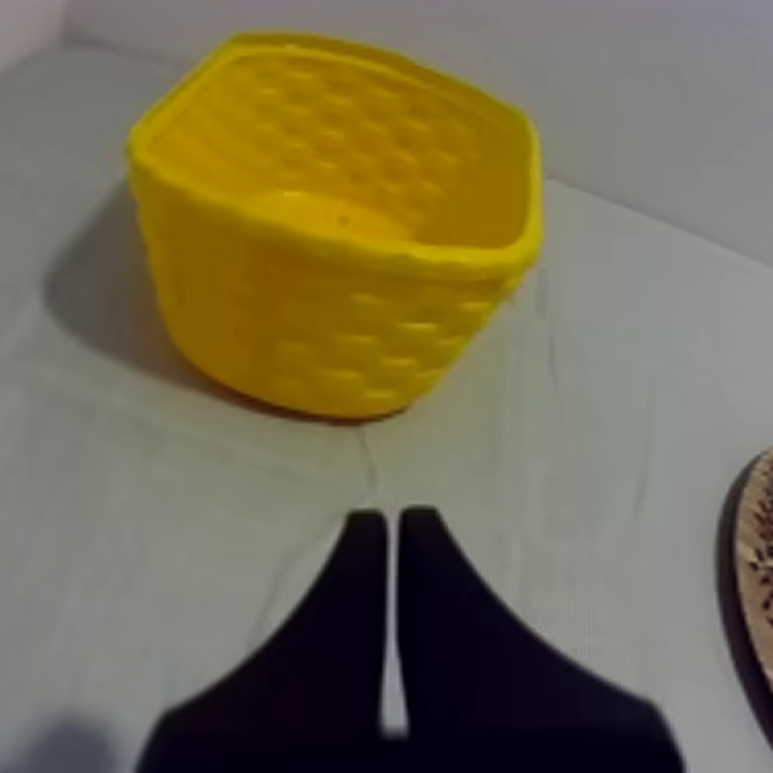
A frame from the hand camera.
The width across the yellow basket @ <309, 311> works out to 17.9cm.
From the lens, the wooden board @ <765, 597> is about 36.2cm away.
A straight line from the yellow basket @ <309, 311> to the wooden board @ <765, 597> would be 26.7cm long.
